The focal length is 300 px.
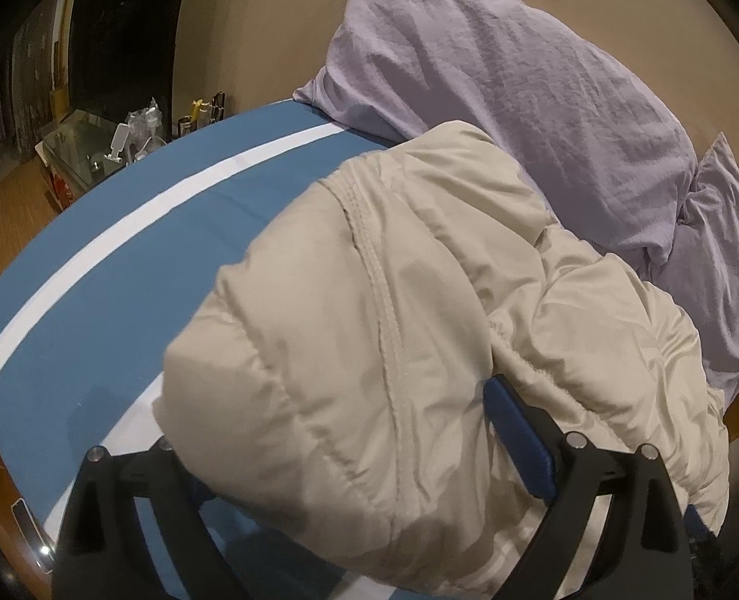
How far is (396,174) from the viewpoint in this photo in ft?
0.45

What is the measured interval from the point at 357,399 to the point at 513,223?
13.3 centimetres

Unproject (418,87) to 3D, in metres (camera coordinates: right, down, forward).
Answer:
(0.061, -0.267, 0.302)

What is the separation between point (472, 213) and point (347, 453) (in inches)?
4.86

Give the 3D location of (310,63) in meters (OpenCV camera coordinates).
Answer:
(-0.131, -0.524, 0.496)

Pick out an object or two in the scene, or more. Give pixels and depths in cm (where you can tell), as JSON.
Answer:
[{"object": "glass side table", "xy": [79, 145]}, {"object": "puffy beige jacket", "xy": [399, 300], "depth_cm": 10.4}]

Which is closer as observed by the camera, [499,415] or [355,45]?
[499,415]

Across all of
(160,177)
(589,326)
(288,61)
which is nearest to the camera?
(589,326)

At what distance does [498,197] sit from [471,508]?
15.6cm

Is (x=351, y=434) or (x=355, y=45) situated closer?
(x=351, y=434)

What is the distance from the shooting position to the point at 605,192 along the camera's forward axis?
287 mm

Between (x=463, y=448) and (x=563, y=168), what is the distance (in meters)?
0.37

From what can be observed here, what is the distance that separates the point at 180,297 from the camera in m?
0.15

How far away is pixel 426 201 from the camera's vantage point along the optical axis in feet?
0.43

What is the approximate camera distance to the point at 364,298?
0.329 feet

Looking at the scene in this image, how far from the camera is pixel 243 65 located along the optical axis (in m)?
0.53

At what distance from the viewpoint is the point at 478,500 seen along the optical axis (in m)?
0.09

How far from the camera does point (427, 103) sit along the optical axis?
12.23 inches
